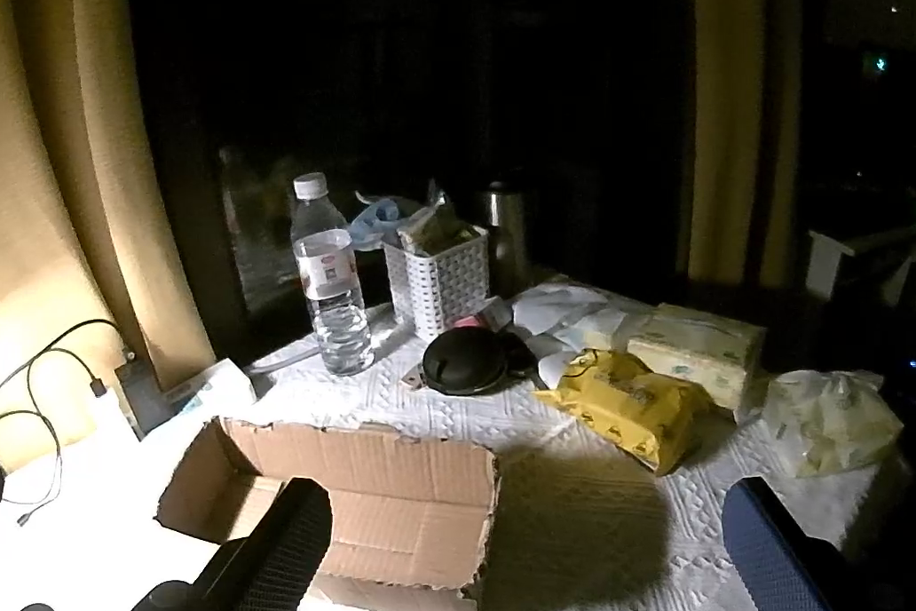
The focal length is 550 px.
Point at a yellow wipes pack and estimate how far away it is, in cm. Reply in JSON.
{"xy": [644, 412], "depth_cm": 47.0}
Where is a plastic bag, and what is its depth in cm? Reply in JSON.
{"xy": [832, 424], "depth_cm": 44.7}
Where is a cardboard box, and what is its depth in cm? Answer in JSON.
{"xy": [412, 503], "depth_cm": 44.0}
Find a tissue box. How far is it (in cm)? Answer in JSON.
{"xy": [713, 352], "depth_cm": 50.2}
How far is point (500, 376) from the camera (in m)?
0.565
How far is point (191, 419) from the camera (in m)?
0.491
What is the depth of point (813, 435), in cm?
44.5
